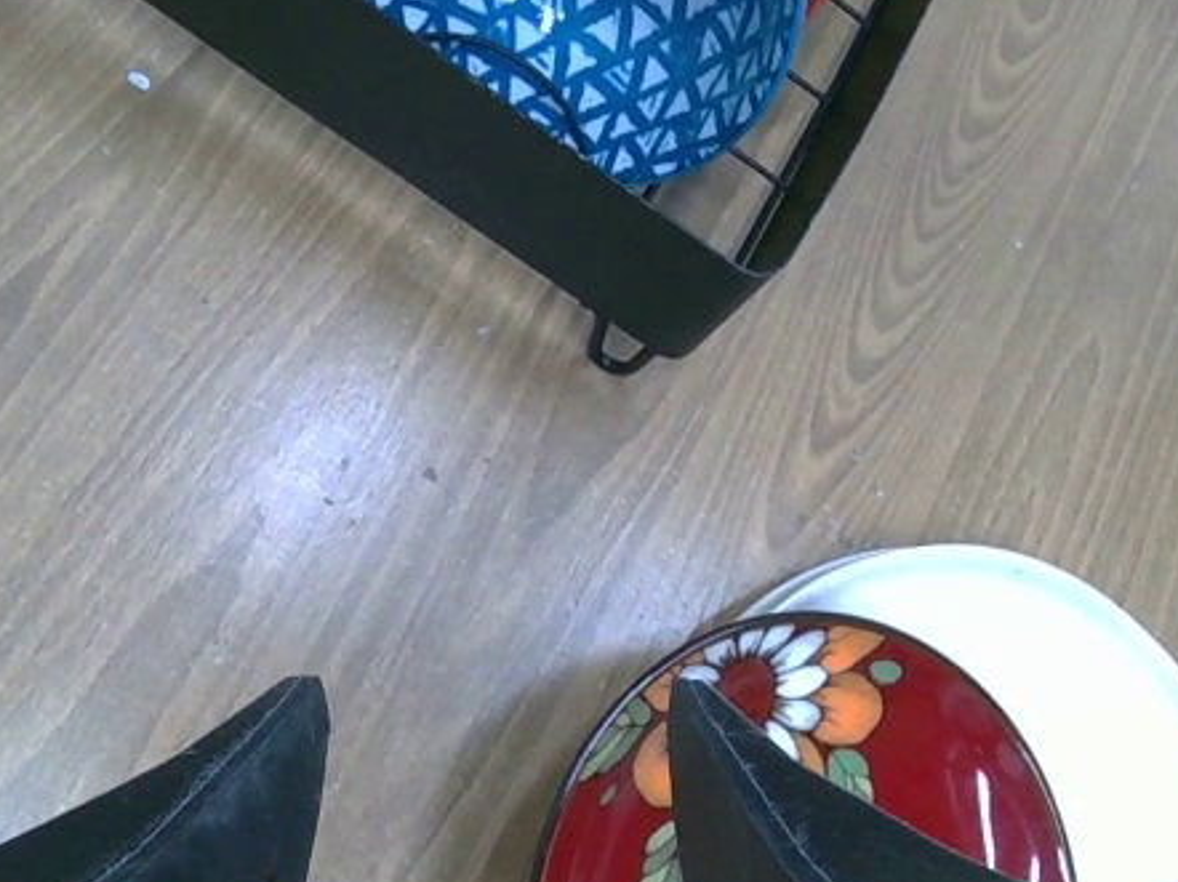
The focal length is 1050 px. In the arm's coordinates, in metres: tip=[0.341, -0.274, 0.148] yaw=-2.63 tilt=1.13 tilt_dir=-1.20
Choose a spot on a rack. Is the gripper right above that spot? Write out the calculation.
Rack: at (667, 259)
Going straight down, the gripper lands at: (375, 755)
Offset right in the picture ≈ 0.055 m
Offset up in the picture ≈ 0.112 m
Picture right, in the arm's axes = (cos(yaw), sin(yaw)) = (cos(-2.63), sin(-2.63)) = (-0.872, -0.490)
Picture up, in the arm's axes = (-sin(yaw), cos(yaw)) = (0.490, -0.872)
Move = offset right × picture right + offset up × picture up = 0.055 × (-0.872, -0.490) + 0.112 × (0.490, -0.872) = (0.007, -0.125) m
Target = tip + move = (0.341, -0.274) + (0.007, -0.125) = (0.348, -0.399) m
Length of the move = √(0.007² + (-0.125)²) = 0.125 m
Lined up (within 0.02 m)? 0.125 ≥ 0.02, so no
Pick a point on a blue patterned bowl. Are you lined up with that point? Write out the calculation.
Blue patterned bowl: at (643, 38)
Going straight down, the gripper lands at: (375, 755)
Offset right in the picture ≈ 0.063 m
Offset up in the picture ≈ 0.198 m
Picture right, in the arm's axes = (cos(yaw), sin(yaw)) = (cos(-2.63), sin(-2.63)) = (-0.872, -0.490)
Picture up, in the arm's axes = (-sin(yaw), cos(yaw)) = (0.490, -0.872)
Move = offset right × picture right + offset up × picture up = 0.063 × (-0.872, -0.490) + 0.198 × (0.490, -0.872) = (0.042, -0.204) m
Target = tip + move = (0.341, -0.274) + (0.042, -0.204) = (0.383, -0.478) m
Length of the move = √(0.042² + (-0.204)²) = 0.208 m
Lined up (within 0.02 m)? 0.208 ≥ 0.02, so no
